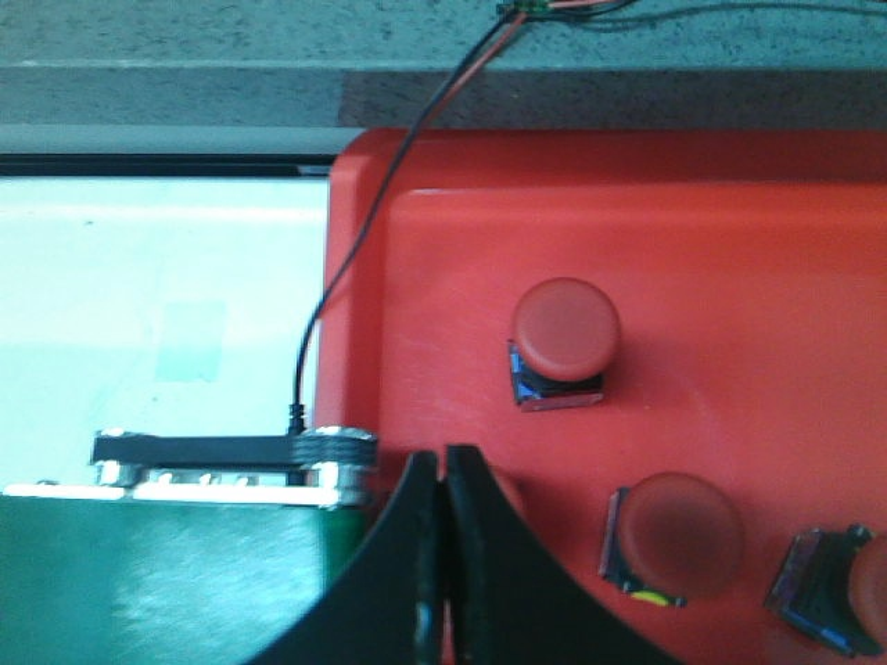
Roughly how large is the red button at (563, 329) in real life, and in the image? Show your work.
Physical span ≈ 3.6 cm
Endpoints: (513, 329), (618, 329)
Span in the image = 618 - 513 = 105 px
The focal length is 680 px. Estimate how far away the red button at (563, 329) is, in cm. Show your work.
Depth = focal length × physical span / span in the image = 680 × 3.6 / 105 = 23.3 cm
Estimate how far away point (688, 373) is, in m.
0.301
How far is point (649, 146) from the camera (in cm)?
30.2
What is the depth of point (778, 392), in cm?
29.5
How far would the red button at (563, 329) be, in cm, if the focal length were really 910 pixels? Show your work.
Depth = focal length × physical span / span in the image = 910 × 3.6 / 105 = 31.2 cm
